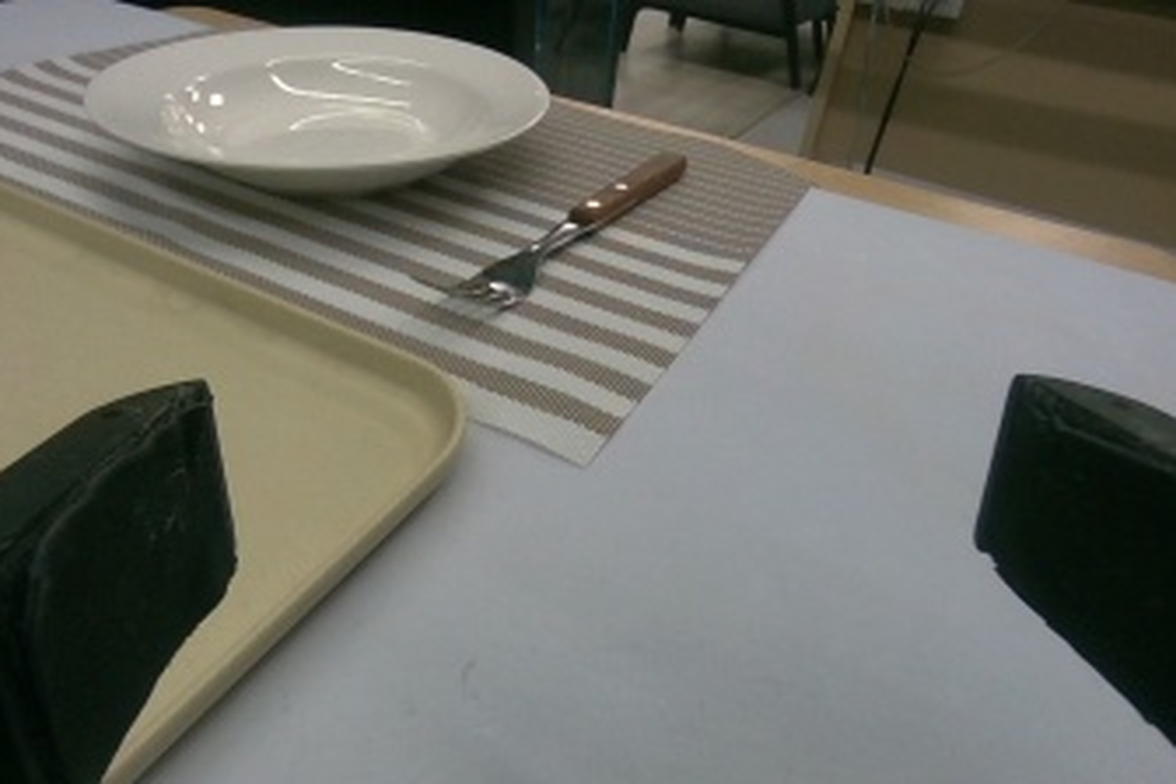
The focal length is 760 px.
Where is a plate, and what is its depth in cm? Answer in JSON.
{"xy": [316, 110], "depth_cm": 40.7}
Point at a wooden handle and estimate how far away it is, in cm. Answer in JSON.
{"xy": [645, 183], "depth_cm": 36.8}
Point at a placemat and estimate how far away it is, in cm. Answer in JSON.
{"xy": [558, 362], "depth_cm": 26.3}
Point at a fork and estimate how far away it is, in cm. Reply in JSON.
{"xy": [502, 285], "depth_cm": 29.5}
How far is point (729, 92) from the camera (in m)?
3.029
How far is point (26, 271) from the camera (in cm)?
27.8
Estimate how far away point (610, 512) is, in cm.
21.2
